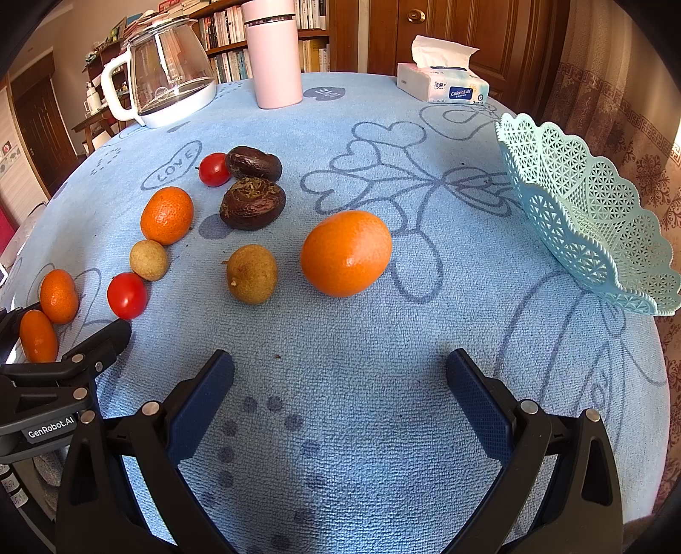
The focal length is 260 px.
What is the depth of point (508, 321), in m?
0.118
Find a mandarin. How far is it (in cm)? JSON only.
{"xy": [167, 215], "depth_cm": 13.3}
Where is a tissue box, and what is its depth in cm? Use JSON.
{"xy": [443, 83], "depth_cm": 27.5}
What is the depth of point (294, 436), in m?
0.092
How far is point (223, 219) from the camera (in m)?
0.151
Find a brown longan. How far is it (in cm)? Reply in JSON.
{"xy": [252, 274], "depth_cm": 11.3}
